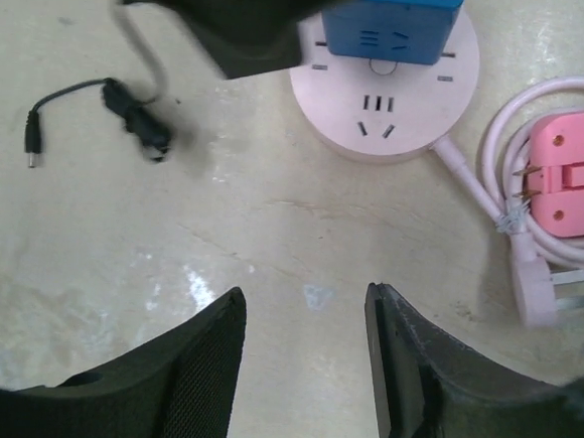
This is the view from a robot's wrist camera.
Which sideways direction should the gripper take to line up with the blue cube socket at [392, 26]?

right

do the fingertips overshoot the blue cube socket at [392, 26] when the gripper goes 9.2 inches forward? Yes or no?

yes

